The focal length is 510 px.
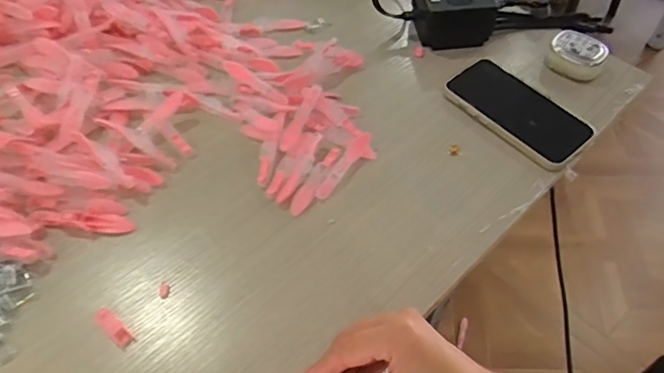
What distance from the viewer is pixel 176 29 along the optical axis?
21.89 inches

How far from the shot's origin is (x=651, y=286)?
1.22m

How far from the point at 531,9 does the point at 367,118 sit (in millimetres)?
250

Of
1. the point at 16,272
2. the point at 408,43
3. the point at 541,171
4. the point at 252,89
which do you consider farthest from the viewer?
the point at 408,43

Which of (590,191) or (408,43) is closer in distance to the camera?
(408,43)

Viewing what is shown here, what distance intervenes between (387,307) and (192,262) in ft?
0.52

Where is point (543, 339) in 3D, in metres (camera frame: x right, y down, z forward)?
(0.483, 0.350, 1.114)

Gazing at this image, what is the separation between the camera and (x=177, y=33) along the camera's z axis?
0.55 metres

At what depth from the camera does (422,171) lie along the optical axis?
1.531 feet

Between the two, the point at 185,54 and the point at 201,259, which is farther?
the point at 185,54

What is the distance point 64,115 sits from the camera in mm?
489

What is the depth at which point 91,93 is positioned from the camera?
0.51 m

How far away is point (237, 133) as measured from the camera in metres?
0.50

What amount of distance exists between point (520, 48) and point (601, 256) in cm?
88.6

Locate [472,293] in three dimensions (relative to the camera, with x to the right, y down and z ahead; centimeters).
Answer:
(34.9, 26.5, 122.6)

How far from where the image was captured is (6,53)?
0.55 m

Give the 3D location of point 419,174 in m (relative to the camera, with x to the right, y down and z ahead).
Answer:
(0.081, -0.011, 0.465)

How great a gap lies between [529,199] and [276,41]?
320 millimetres

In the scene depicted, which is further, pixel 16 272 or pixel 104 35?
pixel 104 35

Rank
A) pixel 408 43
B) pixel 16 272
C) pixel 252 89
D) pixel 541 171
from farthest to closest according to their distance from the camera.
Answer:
pixel 408 43, pixel 252 89, pixel 541 171, pixel 16 272

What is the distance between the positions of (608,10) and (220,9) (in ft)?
5.88

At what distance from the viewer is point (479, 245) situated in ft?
1.41

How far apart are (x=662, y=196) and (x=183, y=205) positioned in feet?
4.62
